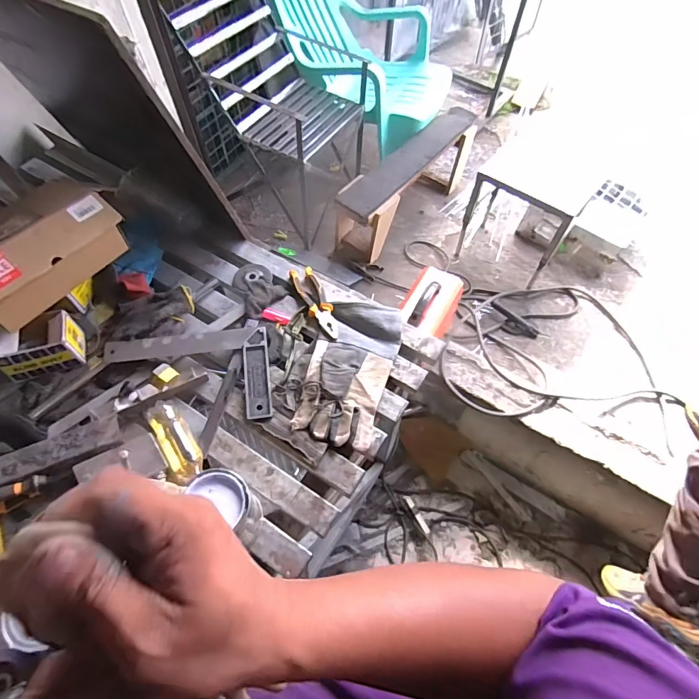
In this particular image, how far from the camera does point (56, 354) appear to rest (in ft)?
2.541

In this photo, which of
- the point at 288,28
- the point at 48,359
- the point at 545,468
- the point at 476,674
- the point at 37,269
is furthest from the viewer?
the point at 288,28

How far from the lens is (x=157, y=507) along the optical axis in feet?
0.682

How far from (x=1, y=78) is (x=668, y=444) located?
2071mm

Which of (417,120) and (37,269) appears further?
(417,120)

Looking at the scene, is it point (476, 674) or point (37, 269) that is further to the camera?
point (37, 269)

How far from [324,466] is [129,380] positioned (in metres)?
0.405

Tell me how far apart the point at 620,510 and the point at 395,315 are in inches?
44.81

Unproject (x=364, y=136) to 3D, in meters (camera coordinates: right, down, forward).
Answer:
(0.071, -0.986, 1.982)

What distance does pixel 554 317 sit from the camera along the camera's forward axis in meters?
1.655

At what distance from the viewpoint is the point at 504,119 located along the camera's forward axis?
224.9cm

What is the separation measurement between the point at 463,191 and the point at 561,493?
134.3 centimetres

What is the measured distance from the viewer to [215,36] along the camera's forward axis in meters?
1.530

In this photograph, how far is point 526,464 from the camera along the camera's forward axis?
146.3 centimetres

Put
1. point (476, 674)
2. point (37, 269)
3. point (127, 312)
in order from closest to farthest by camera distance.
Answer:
point (476, 674), point (37, 269), point (127, 312)

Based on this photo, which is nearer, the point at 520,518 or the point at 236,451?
the point at 236,451

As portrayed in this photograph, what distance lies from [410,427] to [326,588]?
140.3 cm

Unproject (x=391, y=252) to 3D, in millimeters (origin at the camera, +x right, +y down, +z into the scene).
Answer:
(176, -404, 1785)

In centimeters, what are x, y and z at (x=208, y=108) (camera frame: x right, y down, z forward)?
(-55.3, -94.3, 167.2)

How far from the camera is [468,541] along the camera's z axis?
146.2cm

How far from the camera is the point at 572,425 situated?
1.299m

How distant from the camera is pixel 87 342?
85.8 cm

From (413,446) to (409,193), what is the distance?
115.4 centimetres
